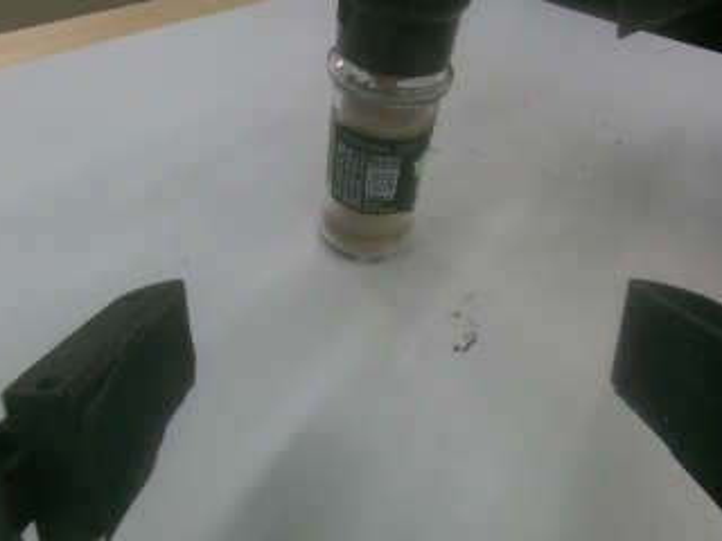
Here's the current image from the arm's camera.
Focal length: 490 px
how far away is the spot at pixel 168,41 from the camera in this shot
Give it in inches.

13.0 inches

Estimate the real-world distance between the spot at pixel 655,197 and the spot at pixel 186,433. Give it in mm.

262 millimeters

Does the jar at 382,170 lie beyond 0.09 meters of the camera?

yes

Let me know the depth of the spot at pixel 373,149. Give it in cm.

16.6 centimeters

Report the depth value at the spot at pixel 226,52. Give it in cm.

33.0 centimeters

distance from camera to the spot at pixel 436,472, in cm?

14.9 centimeters

